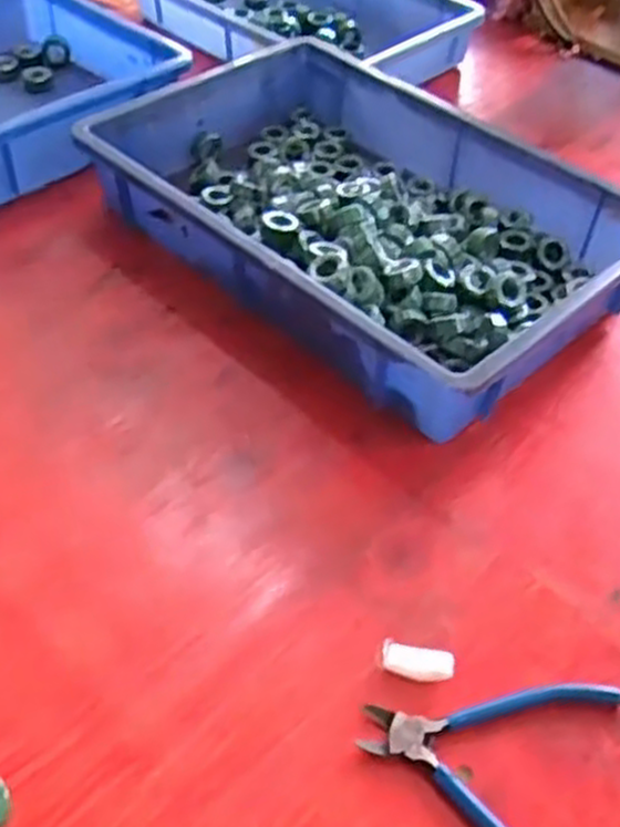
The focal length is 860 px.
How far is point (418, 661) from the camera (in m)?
0.488
